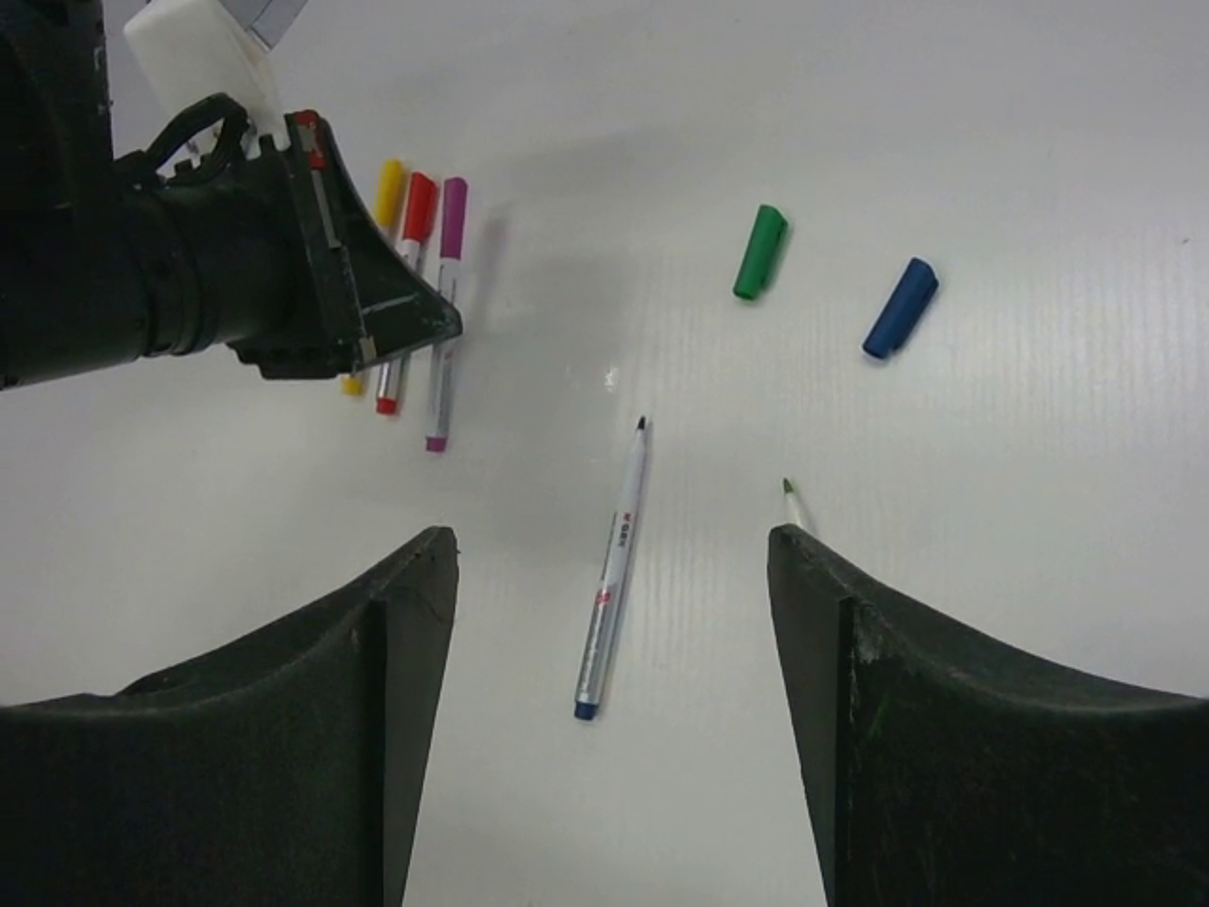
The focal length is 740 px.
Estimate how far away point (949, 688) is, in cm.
7.0
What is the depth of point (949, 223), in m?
0.305
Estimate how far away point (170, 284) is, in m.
0.241
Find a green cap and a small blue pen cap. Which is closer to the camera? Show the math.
Green cap: at (769, 231), depth: about 32.6 cm
Small blue pen cap: at (917, 288), depth: about 29.6 cm
Comparison: 29.6 < 32.6
Closer to the camera: small blue pen cap
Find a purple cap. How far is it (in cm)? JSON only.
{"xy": [456, 188], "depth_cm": 40.6}
